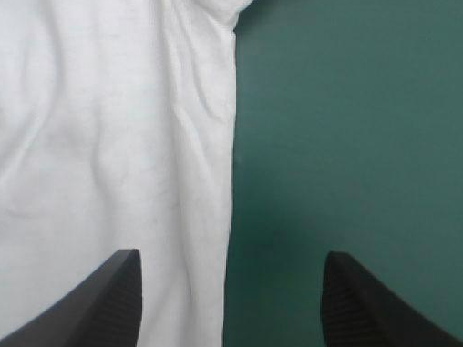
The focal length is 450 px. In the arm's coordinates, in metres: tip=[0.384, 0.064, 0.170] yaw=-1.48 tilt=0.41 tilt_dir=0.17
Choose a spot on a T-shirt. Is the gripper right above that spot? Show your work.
T-shirt: pixel (86, 78)
Going straight down, the gripper lands at: (235, 243)
Error right in the picture ≈ -0.071 m
Error up in the picture ≈ 0.075 m
Picture right, in the arm's axes = (cos(yaw), sin(yaw)) = (cos(-1.48), sin(-1.48)) = (0.091, -0.996)
Picture up, in the arm's axes = (-sin(yaw), cos(yaw)) = (0.996, 0.091)
Move = error right × picture right + error up × picture up = -0.071 × (0.091, -0.996) + 0.075 × (0.996, 0.091) = (0.068, 0.078) m
Goal = tip + move = (0.384, 0.064) + (0.068, 0.078) = (0.452, 0.142) m
Length of the move = √(0.068² + 0.078²) = 0.103 m
Lined up (within 0.02 m)? 0.103 ≥ 0.02, so no
